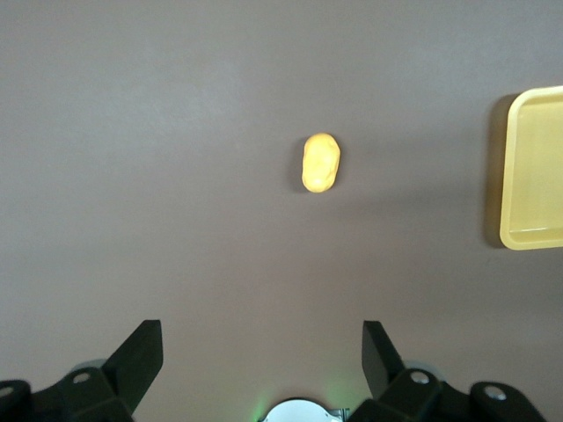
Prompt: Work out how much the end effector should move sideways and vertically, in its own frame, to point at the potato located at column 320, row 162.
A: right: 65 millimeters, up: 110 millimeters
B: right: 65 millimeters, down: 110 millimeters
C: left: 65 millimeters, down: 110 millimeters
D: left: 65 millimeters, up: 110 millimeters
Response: A

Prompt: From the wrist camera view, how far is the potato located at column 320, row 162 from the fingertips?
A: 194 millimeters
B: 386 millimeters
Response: B

